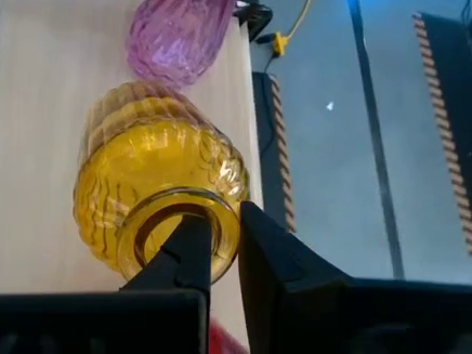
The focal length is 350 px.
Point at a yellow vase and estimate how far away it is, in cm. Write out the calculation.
Position in the image: (162, 170)
Edge pixels: (79, 172), (247, 196)
Apparent size = √((247 - 79)² + (196 - 172)²) = 170 px
Actual size ≈ 5.4 cm
Distance = focal length · actual size / apparent size = 350 · 5.4 / 170 = 11.1 cm
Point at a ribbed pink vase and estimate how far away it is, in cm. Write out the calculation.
Position in the image: (182, 18)
Edge pixels: (142, 3), (225, 32)
Apparent size = √((225 - 142)² + (32 - 3)²) = 88 px
Actual size ≈ 6.2 cm
Distance = focal length · actual size / apparent size = 350 · 6.2 / 88 = 24.7 cm
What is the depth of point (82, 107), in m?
0.254
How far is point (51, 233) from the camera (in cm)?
22.8
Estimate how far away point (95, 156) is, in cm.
11.0
